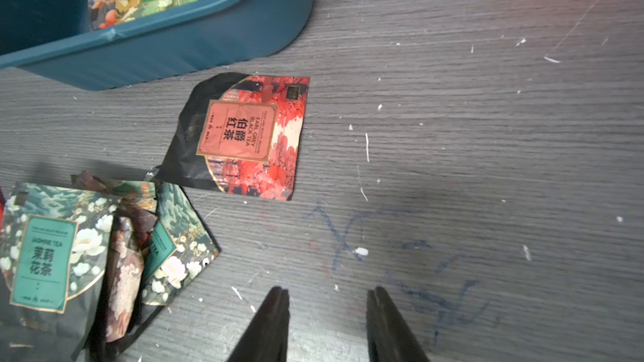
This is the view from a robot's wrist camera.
How far forward until the jaws are level with the green label located at <41, 284>?
0.041 m
Looking down from my wrist, is the green label located at <41, 284> off to my left?
yes
